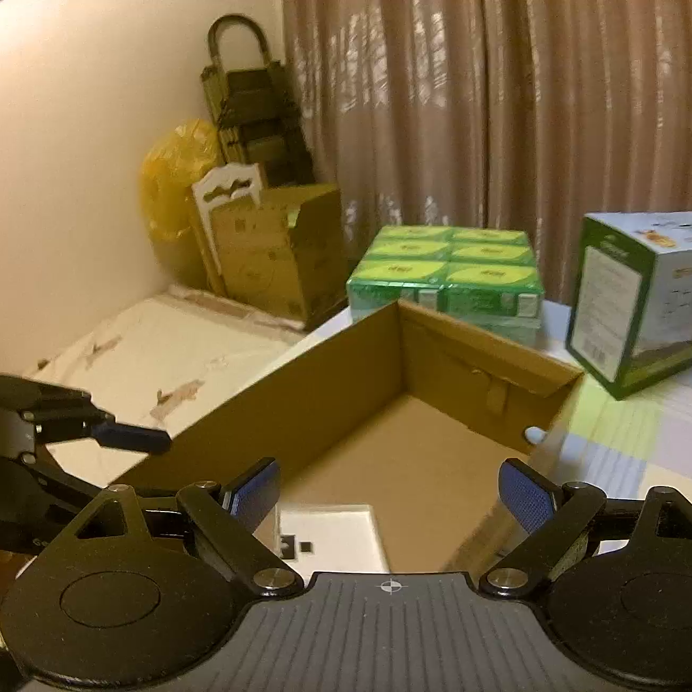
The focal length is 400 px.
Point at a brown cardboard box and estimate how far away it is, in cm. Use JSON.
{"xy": [401, 414], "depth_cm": 46.1}
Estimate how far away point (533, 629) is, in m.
0.044
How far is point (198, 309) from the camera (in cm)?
132.7
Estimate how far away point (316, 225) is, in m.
1.156
